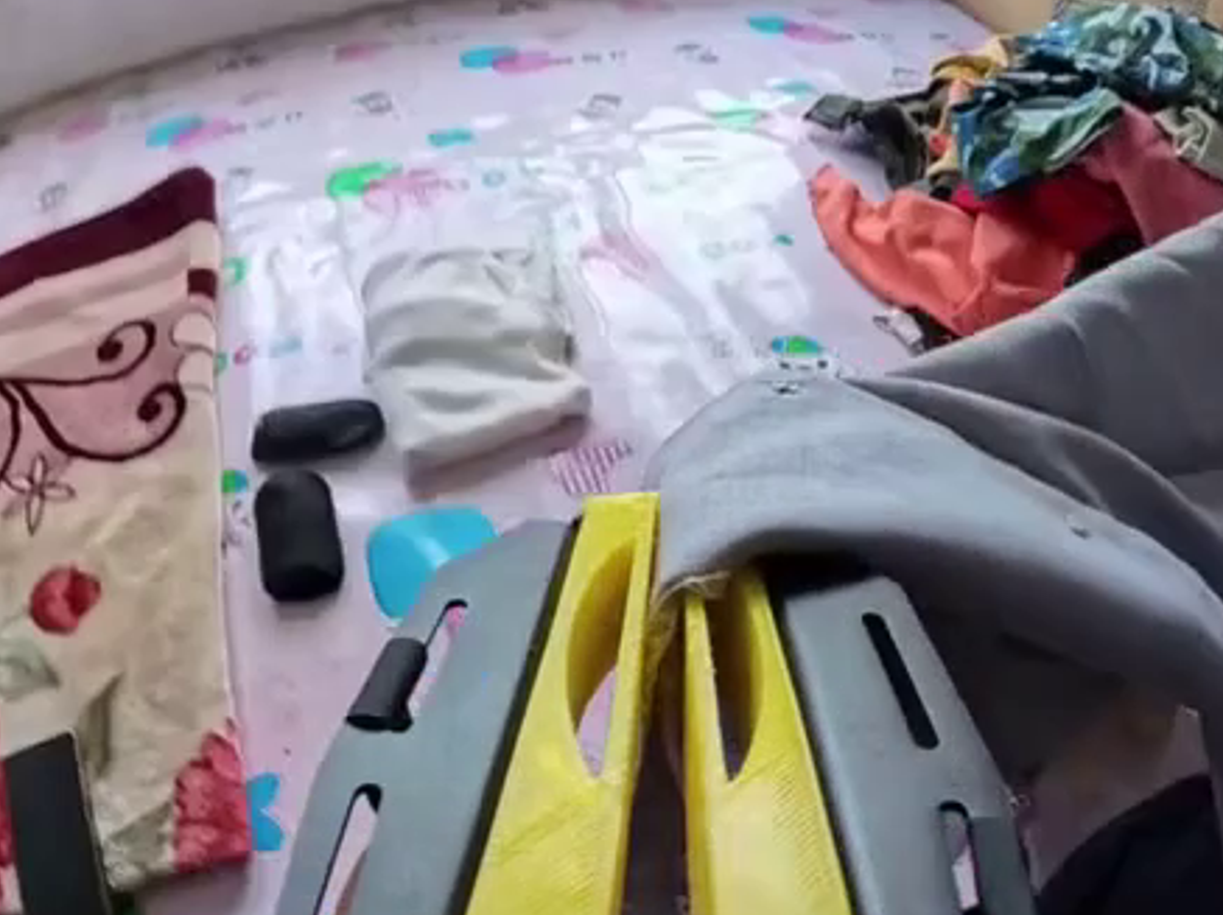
In this image, the depth of the white cloth at (471, 348) is roughly 910 mm.
The white cloth at (471, 348) measures 253 mm across.
